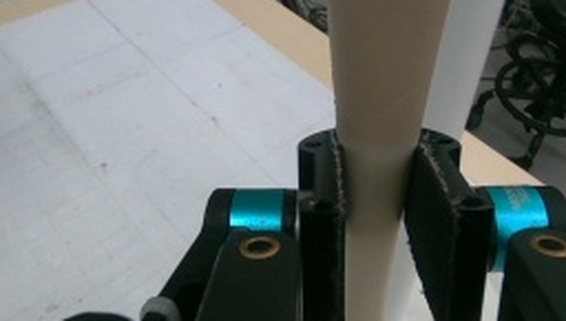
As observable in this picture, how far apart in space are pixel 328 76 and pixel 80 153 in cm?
28.2

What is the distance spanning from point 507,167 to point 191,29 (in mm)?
417

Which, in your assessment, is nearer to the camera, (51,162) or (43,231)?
(43,231)

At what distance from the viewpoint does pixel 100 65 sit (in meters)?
0.584

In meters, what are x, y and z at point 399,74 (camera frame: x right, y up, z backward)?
(0.020, 0.015, -0.081)

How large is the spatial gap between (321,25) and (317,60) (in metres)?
1.120

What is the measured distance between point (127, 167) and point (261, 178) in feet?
0.436

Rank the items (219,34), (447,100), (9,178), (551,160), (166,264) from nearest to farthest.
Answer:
(447,100) < (166,264) < (9,178) < (219,34) < (551,160)

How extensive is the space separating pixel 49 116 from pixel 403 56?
1.727ft

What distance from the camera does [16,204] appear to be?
0.458 meters

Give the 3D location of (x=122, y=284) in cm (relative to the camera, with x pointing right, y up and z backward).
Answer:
(-12.8, -10.0, -40.2)

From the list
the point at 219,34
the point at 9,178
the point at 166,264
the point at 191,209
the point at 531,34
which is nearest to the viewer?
the point at 166,264

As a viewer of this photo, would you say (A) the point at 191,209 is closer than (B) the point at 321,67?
Yes

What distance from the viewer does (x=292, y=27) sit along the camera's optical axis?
64.2 centimetres

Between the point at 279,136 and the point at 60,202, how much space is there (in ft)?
0.702

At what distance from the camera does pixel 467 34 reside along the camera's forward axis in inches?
6.28

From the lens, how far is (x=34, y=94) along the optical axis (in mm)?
554

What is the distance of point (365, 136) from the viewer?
0.299 ft

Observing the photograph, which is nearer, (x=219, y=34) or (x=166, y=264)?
(x=166, y=264)

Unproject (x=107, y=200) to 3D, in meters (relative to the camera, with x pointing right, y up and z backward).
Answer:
(-0.160, -0.036, -0.458)

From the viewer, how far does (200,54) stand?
1.955 feet

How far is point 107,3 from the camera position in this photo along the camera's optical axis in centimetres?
66.9

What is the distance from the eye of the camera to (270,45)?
61.7 cm
